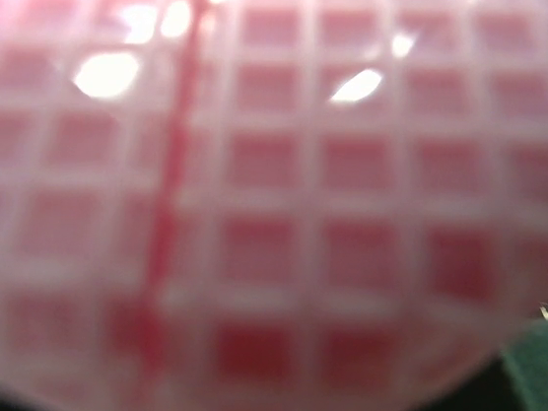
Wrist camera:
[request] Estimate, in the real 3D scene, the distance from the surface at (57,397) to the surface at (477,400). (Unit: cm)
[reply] 3.4cm
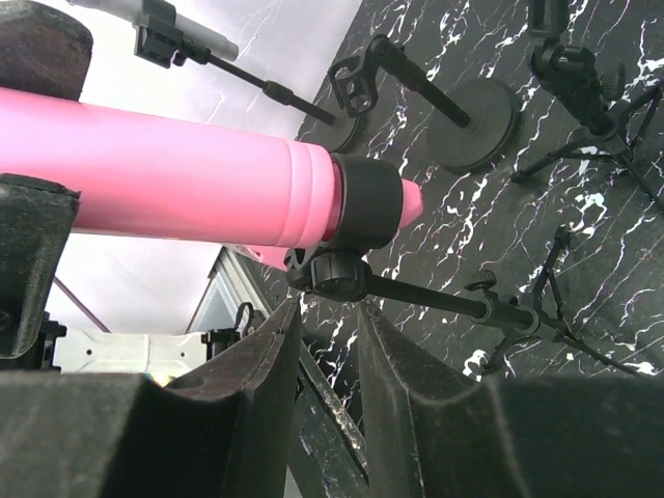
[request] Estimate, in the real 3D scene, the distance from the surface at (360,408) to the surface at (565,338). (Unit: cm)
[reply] 27.9cm
